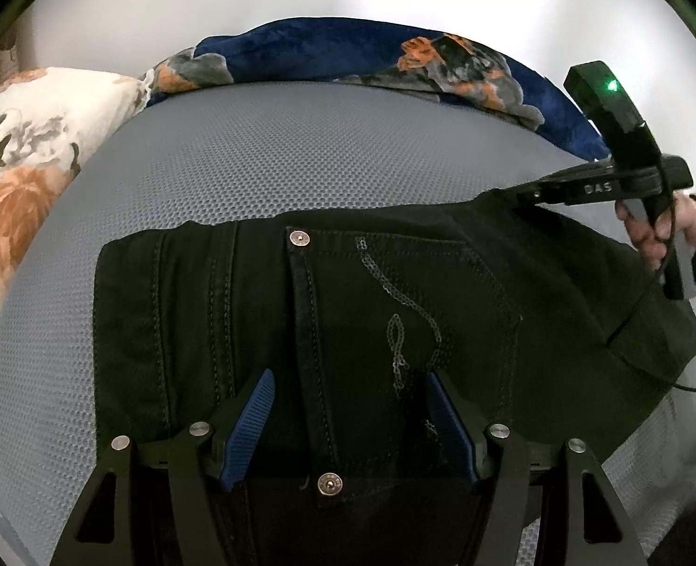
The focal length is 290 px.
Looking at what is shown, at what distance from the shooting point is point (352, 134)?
0.888 feet

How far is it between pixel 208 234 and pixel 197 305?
44mm

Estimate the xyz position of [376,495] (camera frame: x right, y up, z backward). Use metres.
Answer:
(0.011, -0.081, -0.088)

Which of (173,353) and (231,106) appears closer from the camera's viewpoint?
(173,353)

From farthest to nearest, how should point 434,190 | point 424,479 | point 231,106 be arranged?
1. point 231,106
2. point 434,190
3. point 424,479

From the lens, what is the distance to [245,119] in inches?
10.84

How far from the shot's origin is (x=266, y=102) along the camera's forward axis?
0.308m

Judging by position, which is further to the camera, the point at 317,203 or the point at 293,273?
the point at 317,203

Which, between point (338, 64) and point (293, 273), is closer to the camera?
point (293, 273)

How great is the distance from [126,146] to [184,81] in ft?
0.548

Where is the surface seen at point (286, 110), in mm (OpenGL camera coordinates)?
(-73, 205, -293)

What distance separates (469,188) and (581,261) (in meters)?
0.125

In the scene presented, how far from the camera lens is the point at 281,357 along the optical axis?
0.112 metres

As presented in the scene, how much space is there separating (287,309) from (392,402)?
0.059 metres

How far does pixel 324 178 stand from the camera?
219 mm

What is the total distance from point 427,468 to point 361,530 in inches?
1.44

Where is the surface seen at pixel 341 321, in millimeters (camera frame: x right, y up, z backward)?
(-3, -16, -121)

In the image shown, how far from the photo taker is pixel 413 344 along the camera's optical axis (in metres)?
0.122

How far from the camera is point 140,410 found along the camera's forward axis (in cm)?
8.9

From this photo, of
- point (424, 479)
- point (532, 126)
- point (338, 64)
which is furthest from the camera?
point (532, 126)

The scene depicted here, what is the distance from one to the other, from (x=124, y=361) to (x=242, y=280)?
7.0cm

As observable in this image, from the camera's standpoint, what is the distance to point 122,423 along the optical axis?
0.085 meters

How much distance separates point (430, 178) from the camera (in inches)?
9.43
